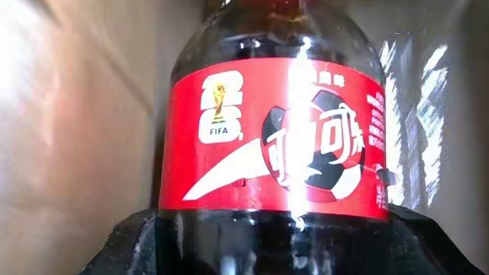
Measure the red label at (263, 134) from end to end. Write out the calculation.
Physical span ≈ 5.4 cm
Edge pixels: (166, 130), (384, 140)
Span in pixels = √((384 - 166)² + (140 - 130)²) = 218 px
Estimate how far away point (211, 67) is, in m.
0.075
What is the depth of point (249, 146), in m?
0.069
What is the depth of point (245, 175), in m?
0.068
